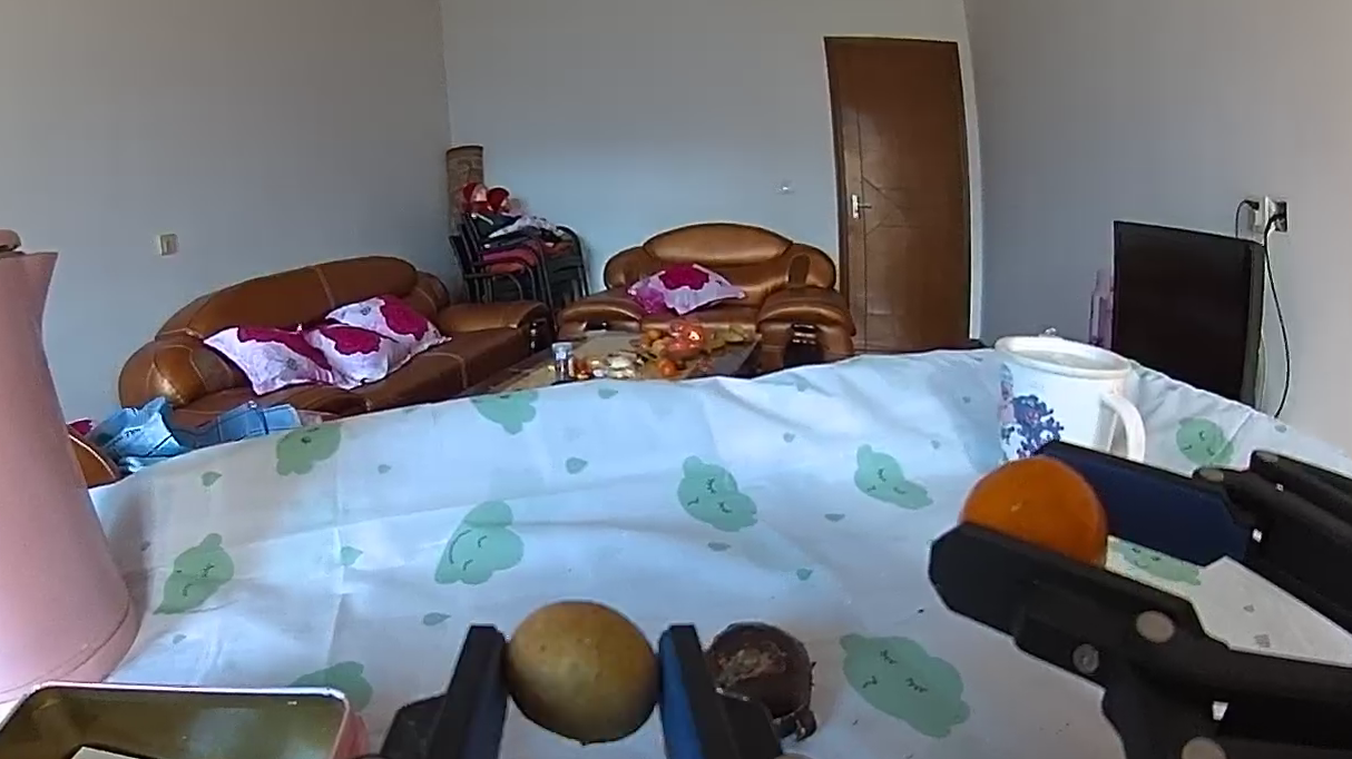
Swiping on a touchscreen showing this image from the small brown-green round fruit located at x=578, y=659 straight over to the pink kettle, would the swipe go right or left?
Left.

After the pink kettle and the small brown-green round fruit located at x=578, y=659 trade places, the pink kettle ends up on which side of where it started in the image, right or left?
Right.

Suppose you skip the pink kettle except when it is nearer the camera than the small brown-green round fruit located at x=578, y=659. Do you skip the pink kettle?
Yes.

